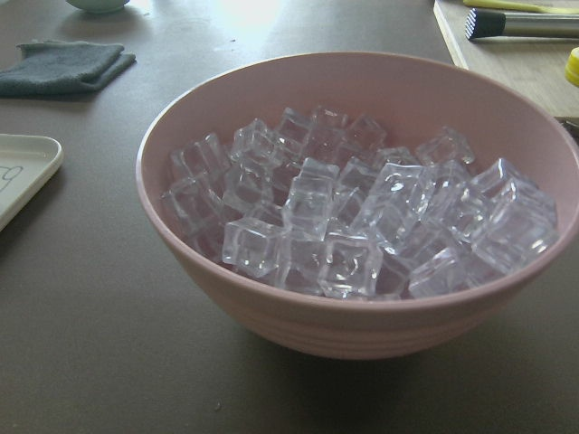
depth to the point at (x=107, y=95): 17.7 in
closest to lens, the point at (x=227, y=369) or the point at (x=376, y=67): the point at (x=227, y=369)
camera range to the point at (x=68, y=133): 15.6 in
